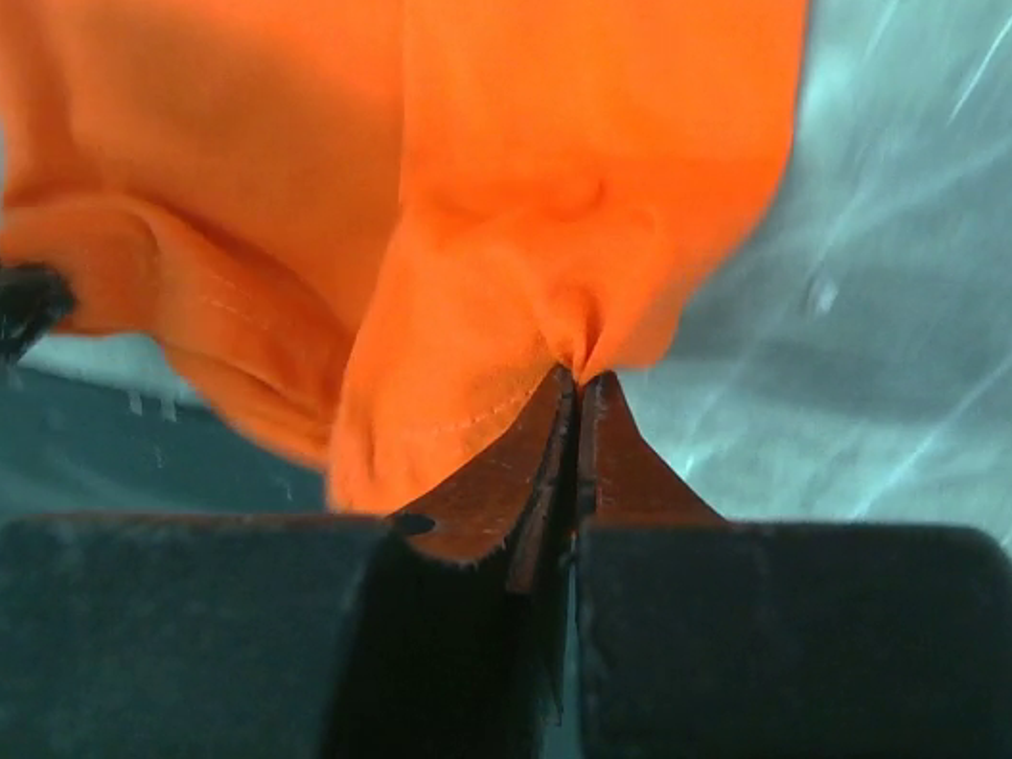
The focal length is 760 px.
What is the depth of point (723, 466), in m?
0.204
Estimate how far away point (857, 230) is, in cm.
17.3
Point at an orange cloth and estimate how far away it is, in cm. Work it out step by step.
Pixel: (388, 125)
Edge pixels: (4, 175), (779, 175)
Size in pixels = 779 - 4 = 775 px
True size ~ 19.6 cm
Depth = focal length * true size / size in pixels = 760 * 19.6 / 775 = 19.2 cm
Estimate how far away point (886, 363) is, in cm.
18.4
